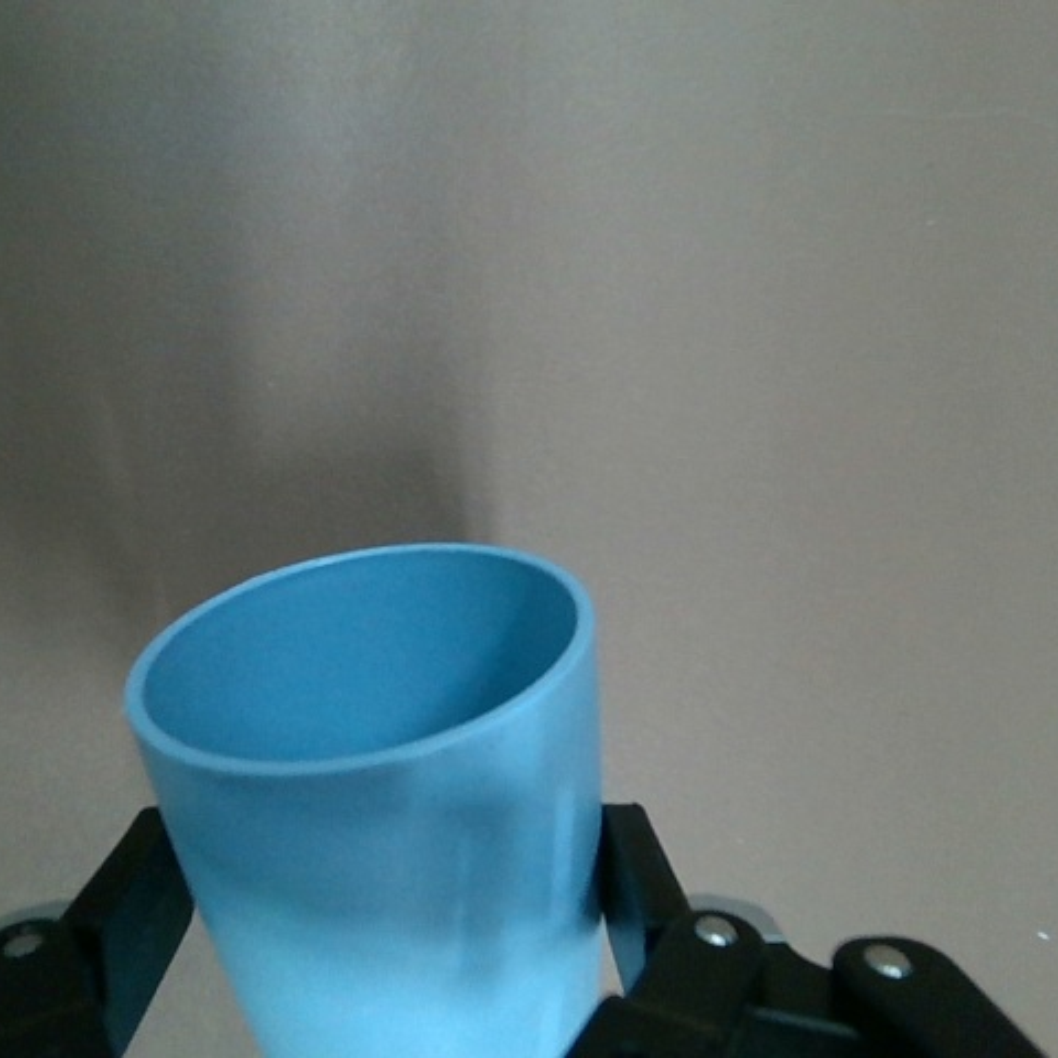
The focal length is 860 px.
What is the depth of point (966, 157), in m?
0.24
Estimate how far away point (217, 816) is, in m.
0.12
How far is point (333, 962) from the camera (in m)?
0.13
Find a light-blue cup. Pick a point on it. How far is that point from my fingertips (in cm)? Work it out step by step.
Where the fingertips would meet: pixel (396, 843), depth ≈ 16.4 cm
Light-blue cup: pixel (366, 728), depth ≈ 18.8 cm
Ahead = object depth - fingertip depth = 18.8 - 16.4 = 2.4 cm
Right of the fingertips ≈ -0.8 cm
Down from the fingertips ≈ -1.7 cm
Distance = √(ahead² + right² + down²) = √(2.4² + (-0.8)² + (-1.7)²) = 3.0 cm
